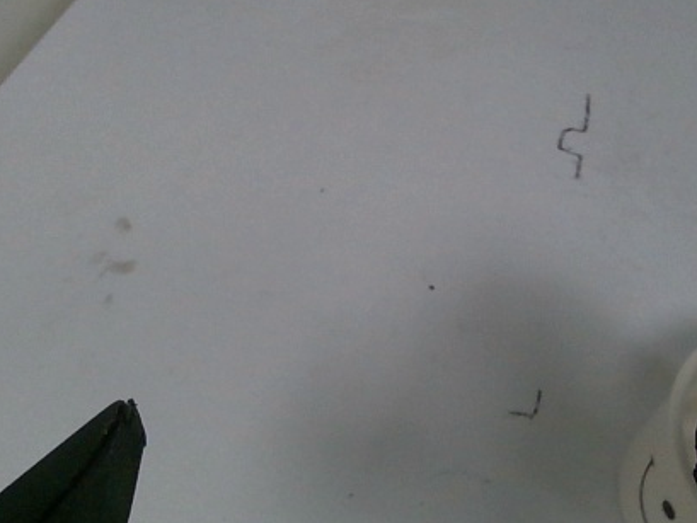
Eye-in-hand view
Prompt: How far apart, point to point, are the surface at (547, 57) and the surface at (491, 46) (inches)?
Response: 1.5 inches

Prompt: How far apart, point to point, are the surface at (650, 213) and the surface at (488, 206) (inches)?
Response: 3.5 inches

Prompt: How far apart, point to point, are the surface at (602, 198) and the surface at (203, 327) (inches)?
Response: 9.1 inches

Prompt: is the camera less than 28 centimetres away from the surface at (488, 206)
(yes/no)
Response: no

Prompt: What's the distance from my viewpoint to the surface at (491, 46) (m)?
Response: 0.458 metres

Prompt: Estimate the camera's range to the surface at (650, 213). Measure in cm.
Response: 37.7 centimetres

